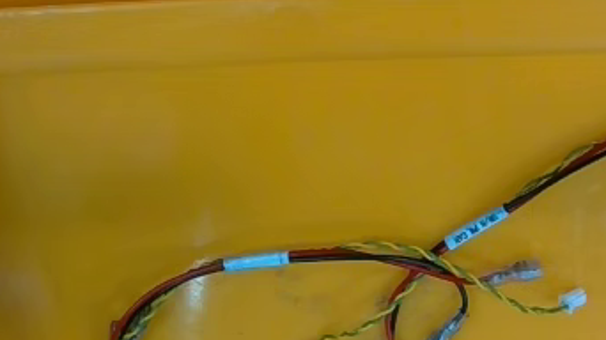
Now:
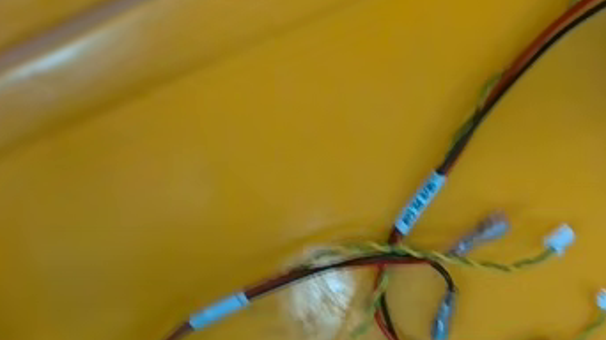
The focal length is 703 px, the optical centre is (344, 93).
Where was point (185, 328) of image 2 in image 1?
[214, 269]
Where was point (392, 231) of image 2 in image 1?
[439, 244]
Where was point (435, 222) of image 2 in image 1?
[477, 249]
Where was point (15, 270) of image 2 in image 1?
[81, 159]
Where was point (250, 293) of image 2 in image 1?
[293, 256]
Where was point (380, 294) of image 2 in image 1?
[402, 296]
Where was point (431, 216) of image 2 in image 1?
[476, 243]
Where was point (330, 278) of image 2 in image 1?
[365, 267]
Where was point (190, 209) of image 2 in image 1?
[275, 163]
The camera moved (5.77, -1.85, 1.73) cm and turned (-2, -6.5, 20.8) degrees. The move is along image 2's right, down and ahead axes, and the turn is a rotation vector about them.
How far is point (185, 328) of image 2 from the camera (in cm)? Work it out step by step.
Same point in image 1: (214, 269)
Lens distortion: small
With the camera's turn undone = (214, 269) rotated by (2, 6.5, -20.8) degrees = (359, 262)
Disparity in x = 359 - 185 = 174 px
Pixels from centre = 359 - 344 = 15 px
Depth = (focal length × move right - pixels from centre × move ahead) / disparity = (703 × 5.77 - 15 × 1.73) / 174 = (4056.31 - 25.95) / 174 = 4030.36 / 174 = 23.2 cm
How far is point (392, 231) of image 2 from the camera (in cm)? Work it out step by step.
Same point in image 1: (439, 244)
Lens distortion: small
With the camera's turn undone = (439, 244) rotated by (2, 6.5, -20.8) degrees = (564, 164)
Disparity in x = 564 - 392 = 172 px
Pixels from centre = 564 - 344 = 220 px
Depth = (focal length × move right - pixels from centre × move ahead) / disparity = (703 × 5.77 - 220 × 1.73) / 172 = (4056.31 - 380.6) / 172 = 3675.71 / 172 = 21.4 cm
